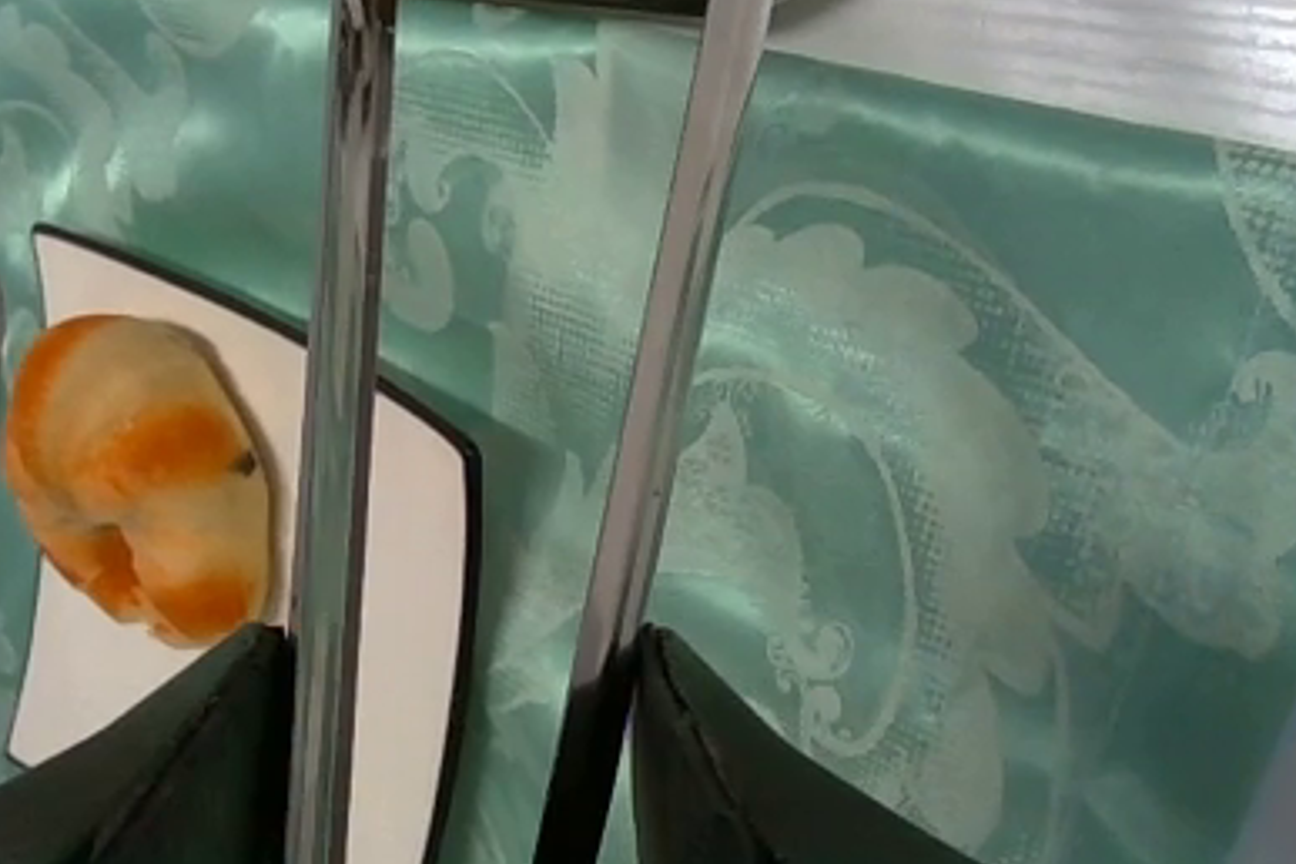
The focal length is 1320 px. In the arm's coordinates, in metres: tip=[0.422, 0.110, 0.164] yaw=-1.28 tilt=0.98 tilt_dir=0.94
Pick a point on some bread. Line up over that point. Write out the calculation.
Bread: pixel (132, 463)
Going straight down, the gripper lands at: (979, 510)
Gap right in the picture ≈ -0.230 m
Gap up in the picture ≈ -0.008 m, ignoring height (the point only appears above the landing spot because of the viewpoint)
Picture right, in the arm's axes = (cos(yaw), sin(yaw)) = (cos(-1.28), sin(-1.28)) = (0.287, -0.958)
Picture up, in the arm's axes = (-sin(yaw), cos(yaw)) = (0.958, 0.287)
Move = gap right × picture right + gap up × picture up = -0.230 × (0.287, -0.958) + (-0.008) × (0.958, 0.287) = (-0.074, 0.218) m
Target = tip + move = (0.422, 0.110) + (-0.074, 0.218) = (0.348, 0.328) m
Distance to move = √((-0.074)² + 0.218²) = 0.230 m
Lined up to begin with (within 0.02 m)? 0.230 ≥ 0.02, so no
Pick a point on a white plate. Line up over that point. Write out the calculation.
White plate: pixel (88, 671)
Going straight down, the gripper lands at: (979, 510)
Gap right in the picture ≈ -0.328 m
Gap up in the picture ≈ -0.097 m
Picture right, in the arm's axes = (cos(yaw), sin(yaw)) = (cos(-1.28), sin(-1.28)) = (0.287, -0.958)
Picture up, in the arm's axes = (-sin(yaw), cos(yaw)) = (0.958, 0.287)
Move = gap right × picture right + gap up × picture up = -0.328 × (0.287, -0.958) + (-0.097) × (0.958, 0.287) = (-0.187, 0.286) m
Target = tip + move = (0.422, 0.110) + (-0.187, 0.286) = (0.235, 0.396) m
Distance to move = √((-0.187)² + 0.286²) = 0.342 m
Lined up to begin with (within 0.02 m)? 0.342 ≥ 0.02, so no
